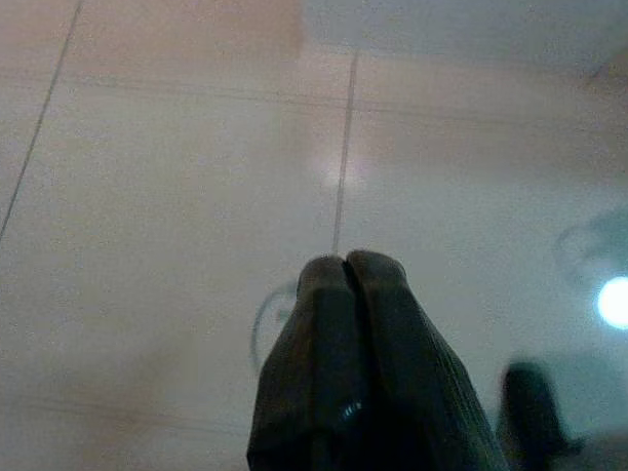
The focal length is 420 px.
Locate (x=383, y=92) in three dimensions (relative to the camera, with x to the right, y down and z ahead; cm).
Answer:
(12.6, -25.8, 74.9)

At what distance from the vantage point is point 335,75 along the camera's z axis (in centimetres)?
75.6

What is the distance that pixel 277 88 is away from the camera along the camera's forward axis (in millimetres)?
753

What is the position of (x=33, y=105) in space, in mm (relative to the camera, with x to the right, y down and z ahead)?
(-512, -238, 754)

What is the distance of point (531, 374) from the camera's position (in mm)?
608

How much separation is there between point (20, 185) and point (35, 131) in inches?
4.07

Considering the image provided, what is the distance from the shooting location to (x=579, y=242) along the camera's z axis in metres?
0.681

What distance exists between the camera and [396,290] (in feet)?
0.240

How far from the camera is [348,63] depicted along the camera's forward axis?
2.502 feet

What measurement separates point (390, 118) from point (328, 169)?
148 millimetres

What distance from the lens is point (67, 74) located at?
772mm

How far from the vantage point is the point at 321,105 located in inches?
29.22

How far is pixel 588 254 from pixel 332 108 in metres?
0.495

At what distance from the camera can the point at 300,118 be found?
737 millimetres

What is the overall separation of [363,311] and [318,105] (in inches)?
28.12

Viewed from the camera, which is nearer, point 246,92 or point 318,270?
point 318,270

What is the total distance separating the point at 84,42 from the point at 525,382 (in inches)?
38.13

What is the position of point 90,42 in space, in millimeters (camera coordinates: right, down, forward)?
(-427, -369, 790)

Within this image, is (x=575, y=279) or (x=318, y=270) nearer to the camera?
(x=318, y=270)
